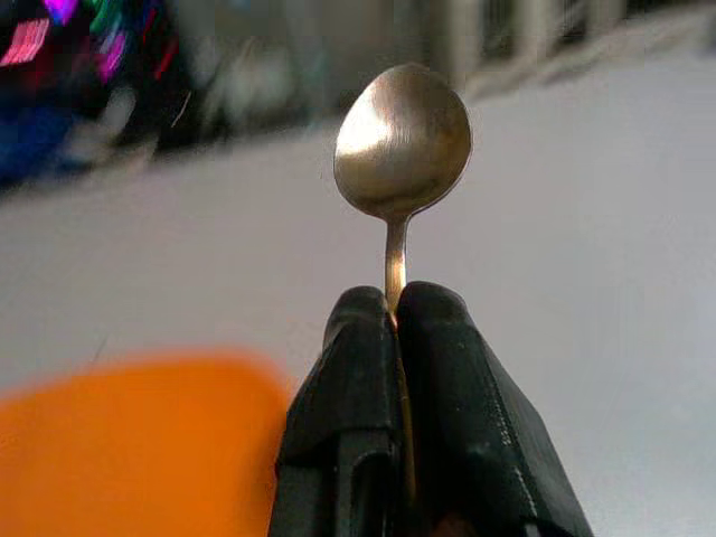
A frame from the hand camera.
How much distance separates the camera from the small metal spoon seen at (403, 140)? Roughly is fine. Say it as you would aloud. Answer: thirteen centimetres
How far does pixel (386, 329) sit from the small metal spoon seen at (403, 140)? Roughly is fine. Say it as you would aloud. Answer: seven centimetres
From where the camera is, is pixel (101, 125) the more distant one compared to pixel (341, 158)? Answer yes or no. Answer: yes
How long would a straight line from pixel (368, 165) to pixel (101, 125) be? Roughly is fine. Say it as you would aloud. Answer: ninety-two centimetres
